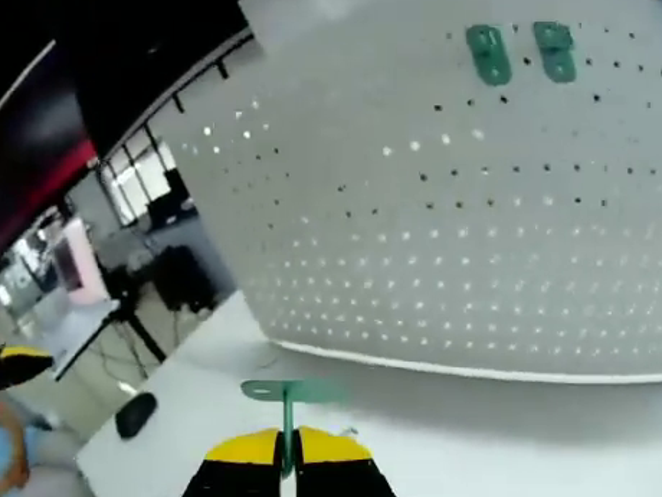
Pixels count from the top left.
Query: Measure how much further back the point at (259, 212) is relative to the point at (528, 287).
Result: by 10.7cm
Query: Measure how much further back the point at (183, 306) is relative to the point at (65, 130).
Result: by 203.6cm
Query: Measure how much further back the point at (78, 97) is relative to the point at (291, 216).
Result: by 8.1cm
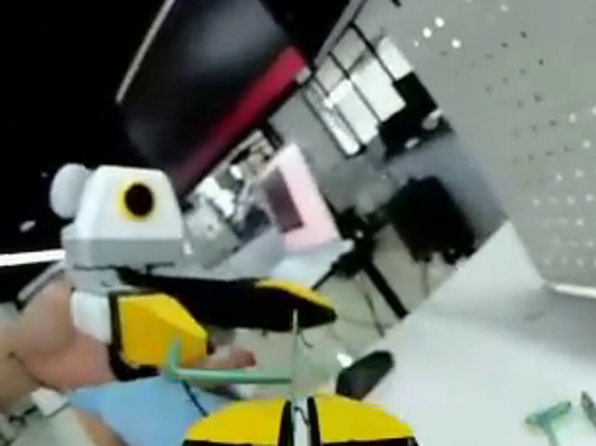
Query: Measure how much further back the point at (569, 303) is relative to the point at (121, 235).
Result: by 15.3cm
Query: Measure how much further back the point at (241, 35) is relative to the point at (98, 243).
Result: by 47.0cm
